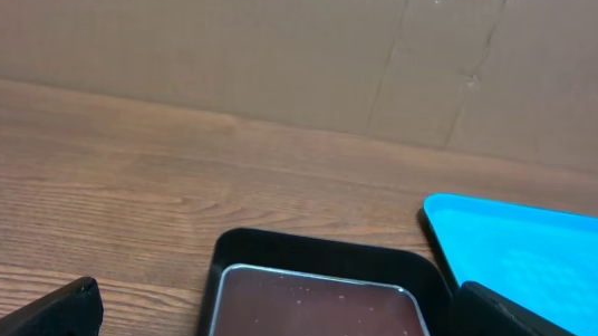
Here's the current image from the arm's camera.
lateral correction for the pale blue plate at (548, 257): right
